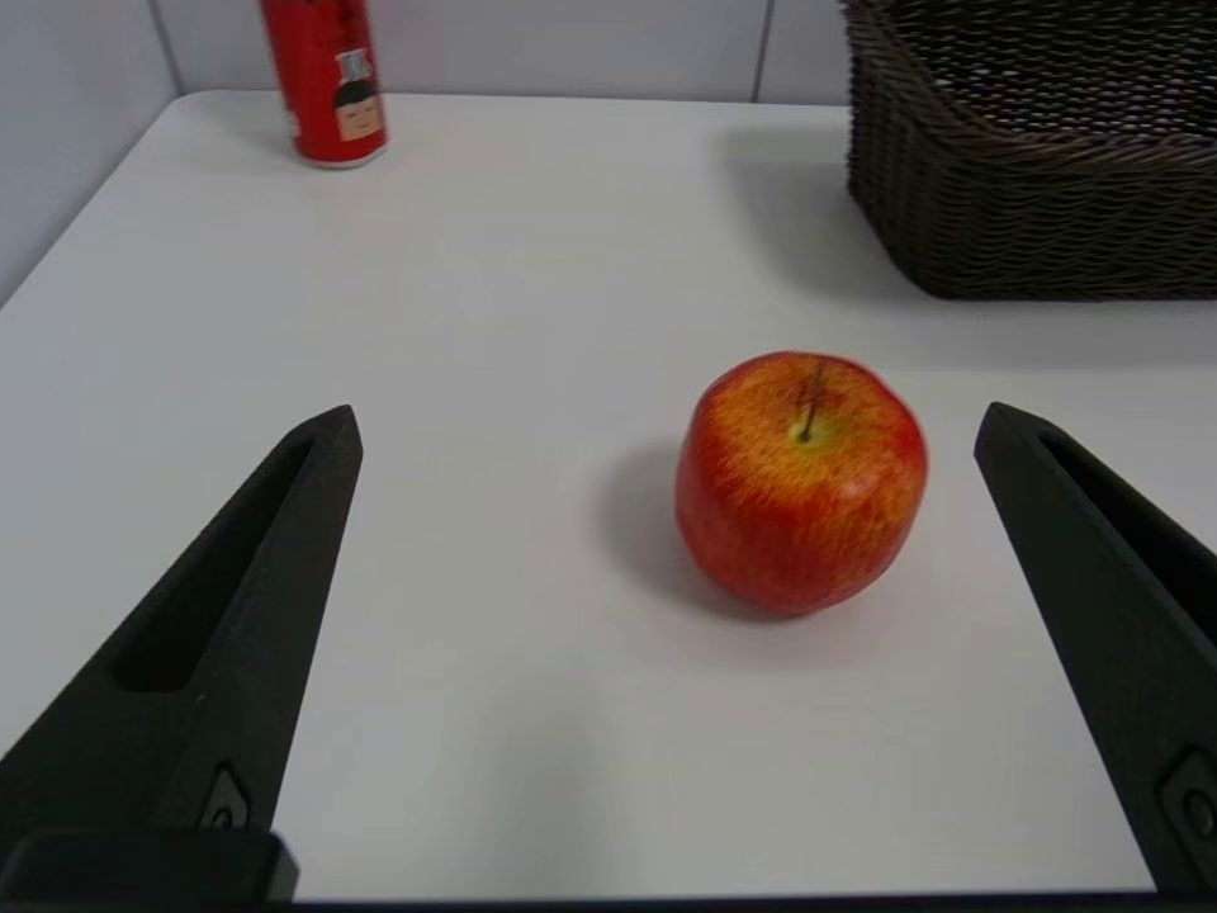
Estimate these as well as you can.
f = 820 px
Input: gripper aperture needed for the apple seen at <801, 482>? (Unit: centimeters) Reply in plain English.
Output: Side to side, the width of the apple seen at <801, 482> is about 7.1 cm.
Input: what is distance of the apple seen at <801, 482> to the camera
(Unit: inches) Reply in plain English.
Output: Along the camera's viewing axis, the apple seen at <801, 482> is 9.1 in out.
